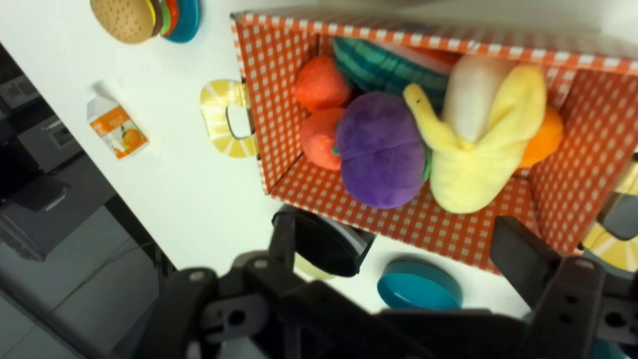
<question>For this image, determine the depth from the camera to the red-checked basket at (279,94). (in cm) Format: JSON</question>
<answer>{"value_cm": 33}</answer>
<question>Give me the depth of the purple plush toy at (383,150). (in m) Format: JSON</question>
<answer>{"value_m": 0.25}</answer>
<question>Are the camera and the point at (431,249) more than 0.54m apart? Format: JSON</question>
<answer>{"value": false}</answer>
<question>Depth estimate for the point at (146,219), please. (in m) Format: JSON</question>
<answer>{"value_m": 0.81}</answer>
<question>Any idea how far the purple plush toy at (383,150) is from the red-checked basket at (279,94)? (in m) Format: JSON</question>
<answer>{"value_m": 0.12}</answer>
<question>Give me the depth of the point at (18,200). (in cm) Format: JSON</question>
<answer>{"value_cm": 188}</answer>
